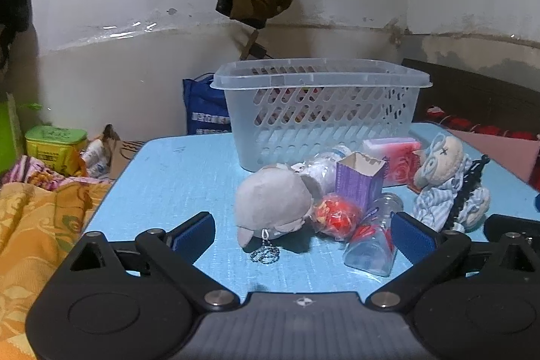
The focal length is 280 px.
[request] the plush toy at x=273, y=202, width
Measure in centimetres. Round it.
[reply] roughly 7 cm
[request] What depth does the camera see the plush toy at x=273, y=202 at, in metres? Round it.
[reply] It's roughly 0.23 m from the lens.
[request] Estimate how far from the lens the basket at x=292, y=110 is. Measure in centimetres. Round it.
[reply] Roughly 32 cm from the viewpoint.
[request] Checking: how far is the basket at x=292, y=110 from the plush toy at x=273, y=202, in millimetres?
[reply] They're about 130 mm apart.
